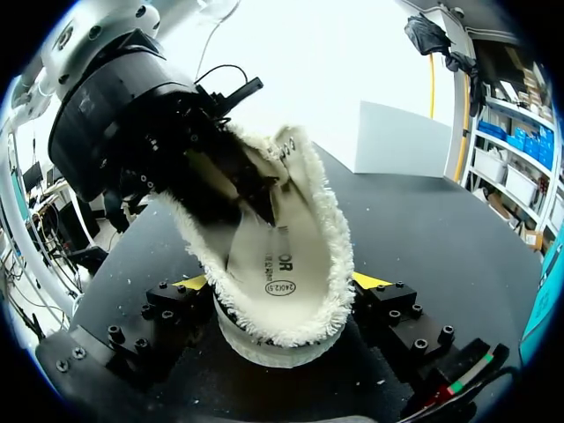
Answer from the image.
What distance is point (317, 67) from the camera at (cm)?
109.0cm.
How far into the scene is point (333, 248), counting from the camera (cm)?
8.5cm.
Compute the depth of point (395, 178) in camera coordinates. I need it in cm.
31.9cm.
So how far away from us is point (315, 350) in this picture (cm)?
6.6cm.
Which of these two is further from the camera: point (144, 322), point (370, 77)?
Point (370, 77).
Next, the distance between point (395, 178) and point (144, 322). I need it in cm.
40.3cm.
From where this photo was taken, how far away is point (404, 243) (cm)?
15.8cm.
